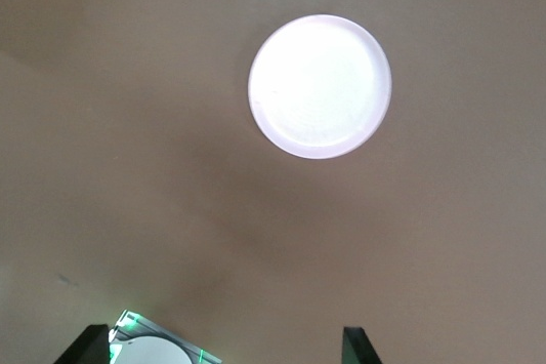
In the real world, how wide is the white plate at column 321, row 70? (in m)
approximately 0.187 m
